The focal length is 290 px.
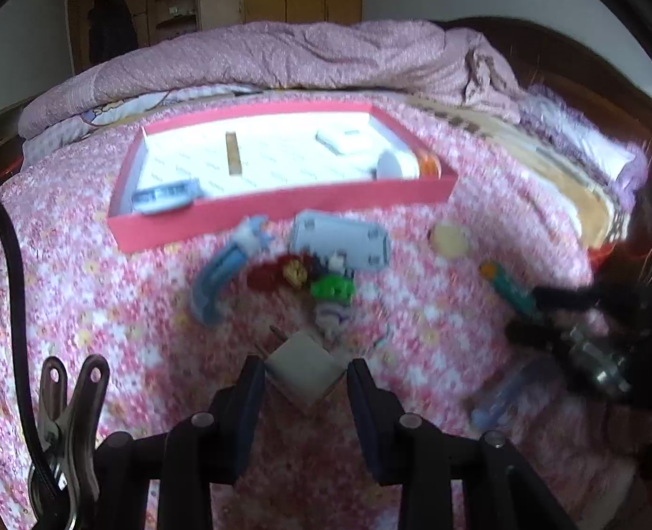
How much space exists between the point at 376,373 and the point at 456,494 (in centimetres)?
8.2

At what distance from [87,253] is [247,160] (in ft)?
0.545

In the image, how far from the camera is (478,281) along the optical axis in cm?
20.1

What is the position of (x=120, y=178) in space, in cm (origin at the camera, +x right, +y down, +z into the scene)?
(-16.1, -7.5, 18.2)

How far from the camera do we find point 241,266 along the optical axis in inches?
6.94

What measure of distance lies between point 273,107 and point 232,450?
0.332 metres

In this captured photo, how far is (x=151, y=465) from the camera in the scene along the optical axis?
2.18 inches

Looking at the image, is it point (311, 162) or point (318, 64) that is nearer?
point (311, 162)

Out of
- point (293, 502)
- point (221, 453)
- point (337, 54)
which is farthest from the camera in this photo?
point (337, 54)

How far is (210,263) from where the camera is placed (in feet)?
0.525

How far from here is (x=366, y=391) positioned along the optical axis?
0.091 metres

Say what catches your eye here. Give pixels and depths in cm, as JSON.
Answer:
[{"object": "white plug block", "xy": [304, 376], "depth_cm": 11.8}, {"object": "pink tray", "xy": [277, 204], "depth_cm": 19.2}]

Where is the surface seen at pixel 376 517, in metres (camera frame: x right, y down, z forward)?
(0.026, 0.113, 0.093)

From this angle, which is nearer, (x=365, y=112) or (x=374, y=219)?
(x=374, y=219)

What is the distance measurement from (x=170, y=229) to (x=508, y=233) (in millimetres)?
293

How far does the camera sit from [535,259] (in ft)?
0.754

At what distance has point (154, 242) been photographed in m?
0.174

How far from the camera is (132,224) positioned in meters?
0.155
